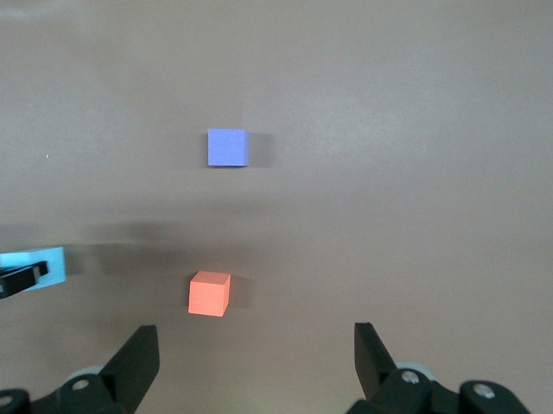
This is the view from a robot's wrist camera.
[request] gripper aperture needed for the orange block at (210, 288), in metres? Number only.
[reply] 0.069
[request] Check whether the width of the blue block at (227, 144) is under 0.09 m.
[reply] yes
